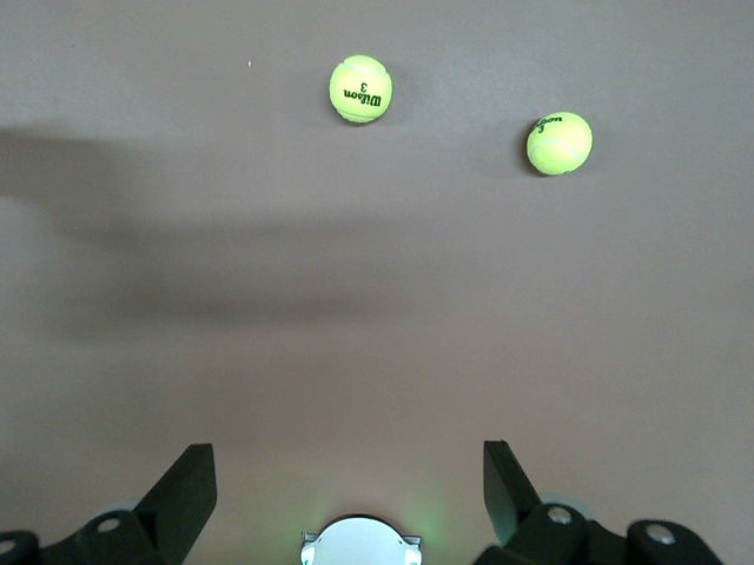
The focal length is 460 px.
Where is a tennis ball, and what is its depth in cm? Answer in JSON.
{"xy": [559, 146], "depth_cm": 48.6}
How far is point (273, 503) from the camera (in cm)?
70.3
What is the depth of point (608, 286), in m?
0.582
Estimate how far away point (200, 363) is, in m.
0.638
